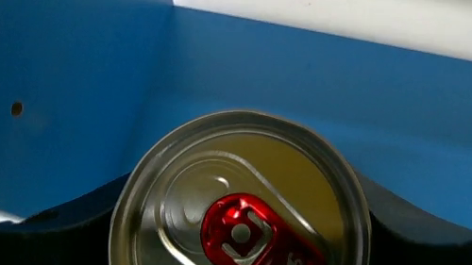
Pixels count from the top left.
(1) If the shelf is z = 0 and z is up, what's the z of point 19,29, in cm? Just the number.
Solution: 14.3
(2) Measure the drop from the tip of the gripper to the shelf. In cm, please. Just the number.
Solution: 11.3
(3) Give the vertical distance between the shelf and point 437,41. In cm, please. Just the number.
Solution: 0.0
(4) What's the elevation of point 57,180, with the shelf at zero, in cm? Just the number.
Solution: 7.5
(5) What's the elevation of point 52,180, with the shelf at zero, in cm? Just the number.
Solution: 7.8
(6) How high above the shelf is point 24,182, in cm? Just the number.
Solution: 10.0
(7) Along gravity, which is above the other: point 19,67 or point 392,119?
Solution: point 19,67
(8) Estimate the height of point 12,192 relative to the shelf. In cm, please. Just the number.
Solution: 10.4
